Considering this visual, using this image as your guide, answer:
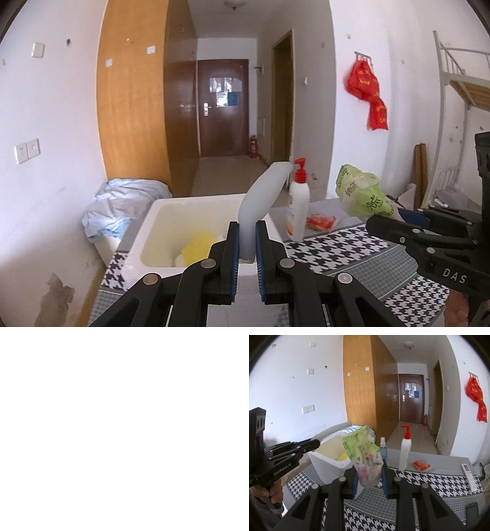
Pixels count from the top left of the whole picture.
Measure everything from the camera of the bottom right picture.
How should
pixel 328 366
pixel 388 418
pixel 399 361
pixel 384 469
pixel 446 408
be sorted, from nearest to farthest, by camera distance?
pixel 384 469
pixel 328 366
pixel 446 408
pixel 388 418
pixel 399 361

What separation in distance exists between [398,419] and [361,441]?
3.825m

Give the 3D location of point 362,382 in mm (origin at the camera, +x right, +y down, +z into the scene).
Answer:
(-115, -879, 1287)

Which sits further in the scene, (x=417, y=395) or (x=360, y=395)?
(x=417, y=395)

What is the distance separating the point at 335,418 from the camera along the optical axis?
4.696 ft

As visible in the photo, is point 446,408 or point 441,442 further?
point 441,442

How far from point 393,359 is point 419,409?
2.118 metres

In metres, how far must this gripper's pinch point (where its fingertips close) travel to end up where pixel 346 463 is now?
0.099

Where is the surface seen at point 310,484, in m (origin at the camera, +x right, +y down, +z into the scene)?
(-0.259, 0.208, 0.309)

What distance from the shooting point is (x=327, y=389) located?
116.3cm

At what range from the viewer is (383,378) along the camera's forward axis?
5.041 ft

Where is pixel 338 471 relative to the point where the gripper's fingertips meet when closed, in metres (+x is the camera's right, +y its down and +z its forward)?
(-0.075, 0.046, 0.074)

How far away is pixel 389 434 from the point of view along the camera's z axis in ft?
7.751

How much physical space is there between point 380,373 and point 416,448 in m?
1.697

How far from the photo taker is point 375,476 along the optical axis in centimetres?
9.7

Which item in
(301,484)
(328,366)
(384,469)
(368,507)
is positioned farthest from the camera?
(328,366)

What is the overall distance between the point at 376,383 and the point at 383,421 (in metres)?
0.774

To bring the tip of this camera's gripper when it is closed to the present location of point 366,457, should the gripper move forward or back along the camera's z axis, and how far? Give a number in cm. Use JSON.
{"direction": "back", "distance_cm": 2.5}

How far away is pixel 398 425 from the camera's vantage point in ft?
10.841

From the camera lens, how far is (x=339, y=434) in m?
0.380

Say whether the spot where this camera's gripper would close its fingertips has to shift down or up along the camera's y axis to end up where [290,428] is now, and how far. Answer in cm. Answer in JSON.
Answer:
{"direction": "up", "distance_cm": 13.6}

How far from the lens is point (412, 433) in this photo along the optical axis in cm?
256.6

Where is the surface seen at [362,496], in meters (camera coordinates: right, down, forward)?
(-0.026, 0.206, 0.275)

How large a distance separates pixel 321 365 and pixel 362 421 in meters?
1.186

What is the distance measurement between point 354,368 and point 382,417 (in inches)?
41.72

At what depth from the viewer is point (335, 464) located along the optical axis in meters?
0.206

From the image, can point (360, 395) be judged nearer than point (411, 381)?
Yes
